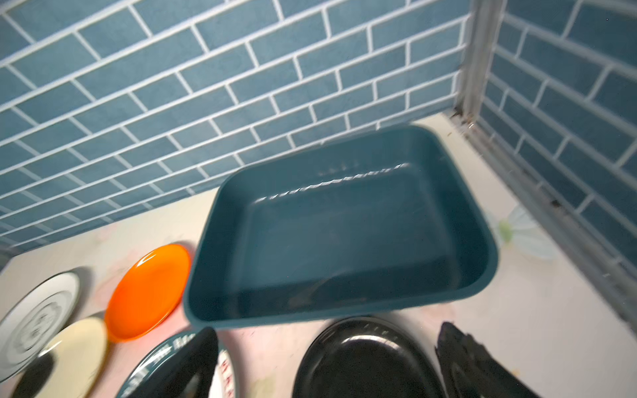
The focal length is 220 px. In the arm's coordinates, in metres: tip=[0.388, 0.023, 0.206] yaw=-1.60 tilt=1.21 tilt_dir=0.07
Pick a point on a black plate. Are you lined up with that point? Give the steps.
Black plate: at (363, 360)
Where the gripper would land, going straight down: (369, 386)
Error right in the picture ≈ -0.003 m
Error up in the picture ≈ 0.023 m
Picture right, in the arm's axes = (cos(yaw), sin(yaw)) = (cos(-1.60), sin(-1.60)) = (-0.029, -1.000)
Picture up, in the arm's axes = (-sin(yaw), cos(yaw)) = (1.000, -0.029)
Move = error right × picture right + error up × picture up = -0.003 × (-0.029, -1.000) + 0.023 × (1.000, -0.029) = (0.023, 0.002) m
New position = tip + move = (0.388, 0.023) + (0.023, 0.002) = (0.411, 0.025) m
Length of the move = √(0.023² + 0.002²) = 0.023 m
Lined up (within 0.02 m)? 0.023 ≥ 0.02, so no
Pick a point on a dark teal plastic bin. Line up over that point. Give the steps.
Dark teal plastic bin: at (346, 228)
Where the gripper would land, going straight down: (369, 386)
Error right in the picture ≈ -0.007 m
Error up in the picture ≈ 0.183 m
Picture right, in the arm's axes = (cos(yaw), sin(yaw)) = (cos(-1.60), sin(-1.60)) = (-0.029, -1.000)
Picture up, in the arm's axes = (-sin(yaw), cos(yaw)) = (1.000, -0.029)
Move = error right × picture right + error up × picture up = -0.007 × (-0.029, -1.000) + 0.183 × (1.000, -0.029) = (0.183, 0.002) m
New position = tip + move = (0.388, 0.023) + (0.183, 0.002) = (0.571, 0.025) m
Length of the move = √(0.183² + 0.002²) = 0.183 m
Lined up before the move (within 0.02 m)? 0.183 ≥ 0.02, so no
